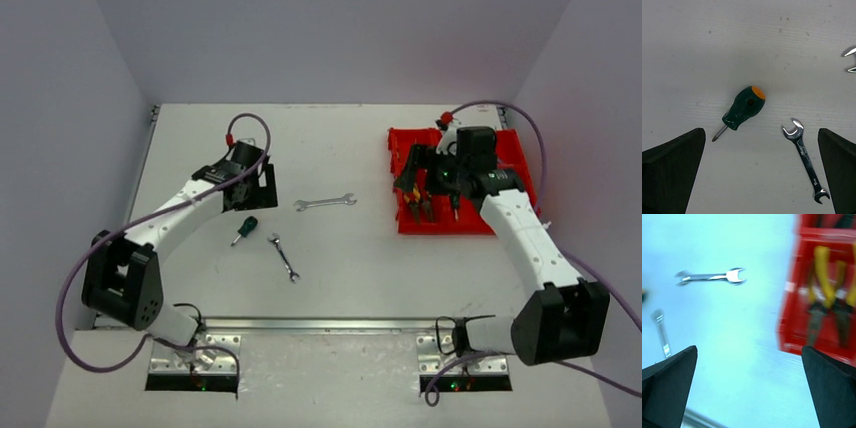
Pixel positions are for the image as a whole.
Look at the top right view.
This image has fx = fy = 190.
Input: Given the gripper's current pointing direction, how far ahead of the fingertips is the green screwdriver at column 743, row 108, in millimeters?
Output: 59 millimeters.
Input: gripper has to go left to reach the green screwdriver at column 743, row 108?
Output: yes
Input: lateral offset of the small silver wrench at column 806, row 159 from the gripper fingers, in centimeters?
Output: For the small silver wrench at column 806, row 159: 6.0 centimeters to the right.
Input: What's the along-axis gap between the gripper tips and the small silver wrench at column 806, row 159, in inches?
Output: Roughly 1.4 inches.
